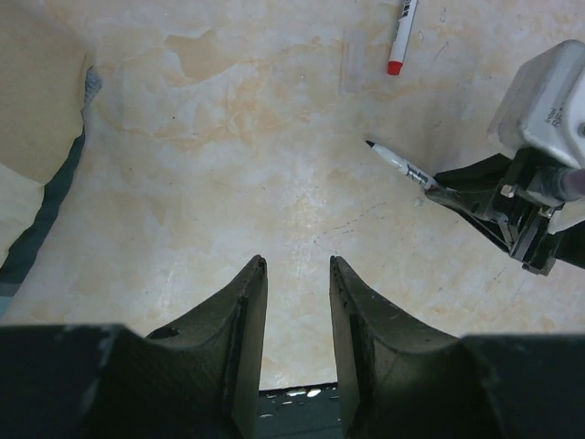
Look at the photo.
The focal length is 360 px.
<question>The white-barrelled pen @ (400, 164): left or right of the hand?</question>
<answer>Right, judging by the image.</answer>
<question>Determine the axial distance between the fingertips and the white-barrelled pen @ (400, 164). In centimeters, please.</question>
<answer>About 13.4 cm, forward only.</answer>
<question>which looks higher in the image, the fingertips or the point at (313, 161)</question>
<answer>The point at (313, 161) is higher in the image.</answer>
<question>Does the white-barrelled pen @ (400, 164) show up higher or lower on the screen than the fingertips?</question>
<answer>In the photo, the white-barrelled pen @ (400, 164) appears higher than the fingertips.</answer>
